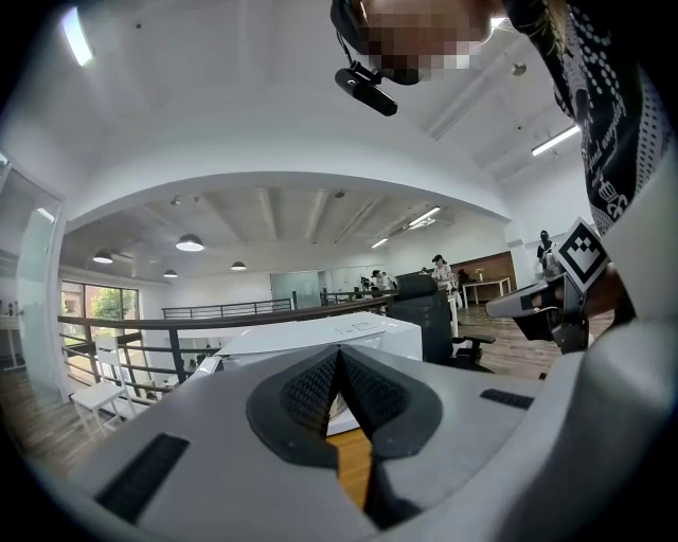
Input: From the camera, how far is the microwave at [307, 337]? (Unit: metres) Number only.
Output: 0.36
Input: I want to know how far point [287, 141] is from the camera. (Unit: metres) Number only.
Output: 1.22
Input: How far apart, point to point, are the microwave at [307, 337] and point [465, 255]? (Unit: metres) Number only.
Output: 4.93
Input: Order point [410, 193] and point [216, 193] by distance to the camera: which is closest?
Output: point [410, 193]
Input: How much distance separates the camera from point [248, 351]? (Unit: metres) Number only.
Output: 0.27
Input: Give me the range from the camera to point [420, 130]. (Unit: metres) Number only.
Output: 1.77
